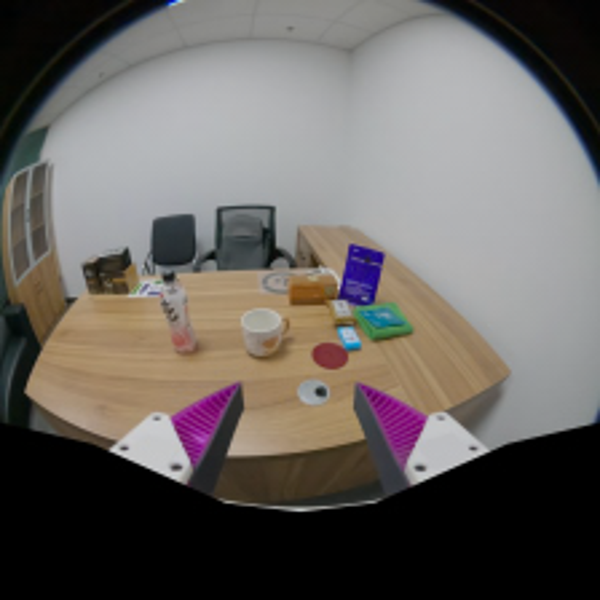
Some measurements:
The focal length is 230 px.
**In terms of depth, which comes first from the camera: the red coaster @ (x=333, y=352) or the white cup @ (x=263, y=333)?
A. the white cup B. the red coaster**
A

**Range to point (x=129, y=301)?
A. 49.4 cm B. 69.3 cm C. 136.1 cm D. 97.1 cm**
B

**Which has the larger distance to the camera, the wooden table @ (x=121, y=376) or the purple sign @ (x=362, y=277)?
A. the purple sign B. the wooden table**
A

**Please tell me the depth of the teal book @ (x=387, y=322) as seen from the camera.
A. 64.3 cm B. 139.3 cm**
A

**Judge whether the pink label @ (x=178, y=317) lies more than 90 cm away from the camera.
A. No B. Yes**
A

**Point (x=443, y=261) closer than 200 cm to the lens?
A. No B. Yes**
B

